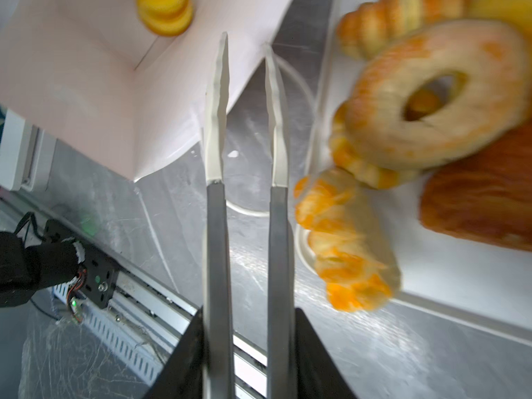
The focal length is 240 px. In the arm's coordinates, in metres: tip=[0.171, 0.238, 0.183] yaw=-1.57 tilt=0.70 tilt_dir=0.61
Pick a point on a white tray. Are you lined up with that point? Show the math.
White tray: pixel (478, 291)
Spot straight below the gripper: (245, 320)
Offset right in the image ≈ 0.129 m
Offset up in the image ≈ -0.023 m, after correcting for the viewing angle (in raw pixels, the point is above the landing spot)
Image right, in the arm's axes = (cos(yaw), sin(yaw)) = (cos(-1.57), sin(-1.57)) = (0.001, -1.000)
Image up, in the arm's axes = (-sin(yaw), cos(yaw)) = (1.000, 0.001)
Move = offset right × image right + offset up × image up = 0.129 × (0.001, -1.000) + (-0.023) × (1.000, 0.001) = (-0.023, -0.129) m
Target = tip + move = (0.171, 0.238) + (-0.023, -0.129) = (0.148, 0.109) m
Length of the move = √((-0.023)² + (-0.129)²) = 0.131 m
Lined up (within 0.02 m)? 0.131 ≥ 0.02, so no
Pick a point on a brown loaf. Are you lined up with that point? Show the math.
Brown loaf: pixel (496, 200)
Spot straight below the gripper: (245, 320)
Offset right in the image ≈ 0.130 m
Offset up in the image ≈ 0.046 m
Image right, in the arm's axes = (cos(yaw), sin(yaw)) = (cos(-1.57), sin(-1.57)) = (0.001, -1.000)
Image up, in the arm's axes = (-sin(yaw), cos(yaw)) = (1.000, 0.001)
Move = offset right × image right + offset up × image up = 0.130 × (0.001, -1.000) + 0.046 × (1.000, 0.001) = (0.046, -0.130) m
Target = tip + move = (0.171, 0.238) + (0.046, -0.130) = (0.217, 0.108) m
Length of the move = √(0.046² + (-0.130)²) = 0.138 m
Lined up (within 0.02 m)? 0.138 ≥ 0.02, so no
